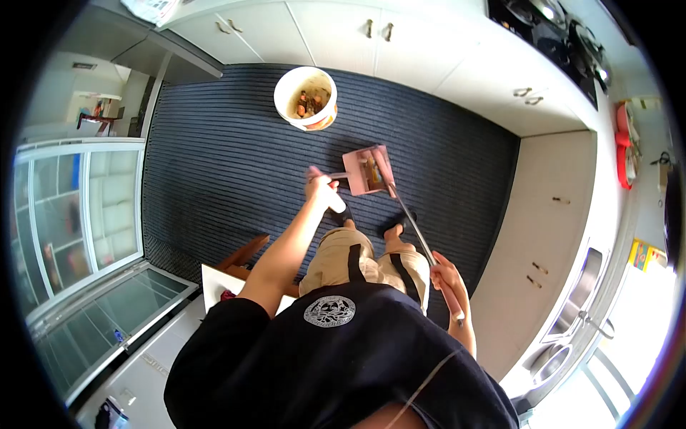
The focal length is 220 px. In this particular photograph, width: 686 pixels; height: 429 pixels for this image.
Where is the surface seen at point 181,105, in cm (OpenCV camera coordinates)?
(-131.3, -89.9, 120.5)

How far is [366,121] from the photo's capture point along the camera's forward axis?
1226mm

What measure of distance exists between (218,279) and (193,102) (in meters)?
1.388

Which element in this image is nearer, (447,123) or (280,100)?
(280,100)

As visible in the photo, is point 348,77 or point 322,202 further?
point 348,77

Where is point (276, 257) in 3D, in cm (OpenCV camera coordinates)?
(-12.8, 7.2, 38.7)

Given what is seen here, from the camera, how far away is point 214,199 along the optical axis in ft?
4.445

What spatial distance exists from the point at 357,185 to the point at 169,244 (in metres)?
1.696

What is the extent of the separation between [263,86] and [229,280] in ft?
3.947

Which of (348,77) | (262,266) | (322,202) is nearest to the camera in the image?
(262,266)

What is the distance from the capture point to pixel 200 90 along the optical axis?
1.170 meters

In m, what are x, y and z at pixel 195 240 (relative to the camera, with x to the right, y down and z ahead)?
(-1.197, 0.173, 1.438)

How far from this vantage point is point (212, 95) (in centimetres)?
119.9

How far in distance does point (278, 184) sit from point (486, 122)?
1.400 m

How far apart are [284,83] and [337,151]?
532 mm

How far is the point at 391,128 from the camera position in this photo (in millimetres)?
1223

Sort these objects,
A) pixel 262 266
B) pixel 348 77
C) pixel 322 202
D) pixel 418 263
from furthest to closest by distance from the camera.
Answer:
pixel 348 77 → pixel 418 263 → pixel 322 202 → pixel 262 266

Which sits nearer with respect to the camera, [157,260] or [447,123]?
[447,123]

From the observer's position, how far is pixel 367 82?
1.167 meters

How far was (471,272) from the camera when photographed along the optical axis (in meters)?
1.275

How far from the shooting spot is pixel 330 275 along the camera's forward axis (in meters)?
0.486

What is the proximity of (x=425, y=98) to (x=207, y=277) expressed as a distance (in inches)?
59.96

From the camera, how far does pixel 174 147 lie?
128.9cm
